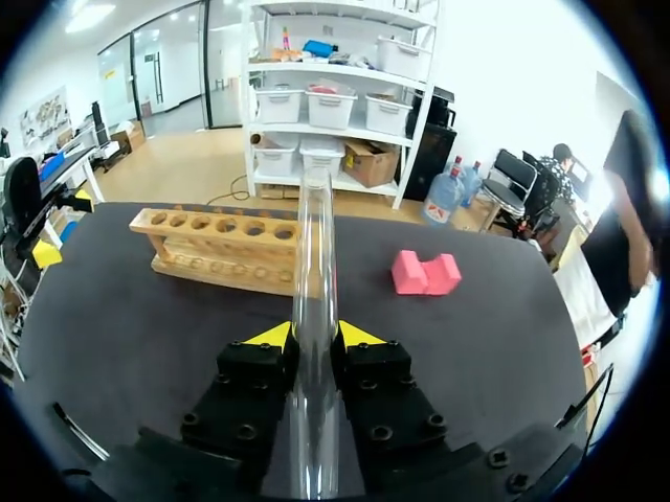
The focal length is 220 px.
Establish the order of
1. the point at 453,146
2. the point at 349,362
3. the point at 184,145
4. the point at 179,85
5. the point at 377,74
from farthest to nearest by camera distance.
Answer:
the point at 179,85 > the point at 184,145 > the point at 453,146 > the point at 377,74 > the point at 349,362

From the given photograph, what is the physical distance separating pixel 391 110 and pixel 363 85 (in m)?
0.485

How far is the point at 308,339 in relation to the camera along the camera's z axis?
9.4cm

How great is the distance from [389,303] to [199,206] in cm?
34.3

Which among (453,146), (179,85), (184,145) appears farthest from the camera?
(179,85)

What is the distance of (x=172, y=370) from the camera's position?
165 mm

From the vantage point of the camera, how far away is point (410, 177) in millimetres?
1638

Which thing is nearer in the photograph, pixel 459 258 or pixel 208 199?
pixel 459 258

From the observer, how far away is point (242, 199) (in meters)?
1.632

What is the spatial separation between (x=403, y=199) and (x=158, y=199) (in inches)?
86.67

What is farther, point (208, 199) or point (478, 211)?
point (478, 211)

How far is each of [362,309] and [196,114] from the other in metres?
4.382

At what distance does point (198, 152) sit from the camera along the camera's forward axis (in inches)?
87.91

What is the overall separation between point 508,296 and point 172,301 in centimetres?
50.5

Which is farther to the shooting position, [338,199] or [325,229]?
[338,199]

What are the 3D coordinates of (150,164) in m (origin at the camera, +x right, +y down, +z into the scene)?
(-2.149, -0.991, 2.032)

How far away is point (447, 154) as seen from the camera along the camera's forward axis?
1.446m

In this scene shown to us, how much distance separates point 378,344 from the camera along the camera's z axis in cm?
8.3

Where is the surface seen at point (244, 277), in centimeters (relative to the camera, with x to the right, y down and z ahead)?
(-9.0, 4.0, 24.6)

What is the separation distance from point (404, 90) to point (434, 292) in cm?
177.9

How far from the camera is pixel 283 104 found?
1.138m

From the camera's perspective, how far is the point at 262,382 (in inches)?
2.57

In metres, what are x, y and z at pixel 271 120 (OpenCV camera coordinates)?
(-0.315, -0.779, 1.226)
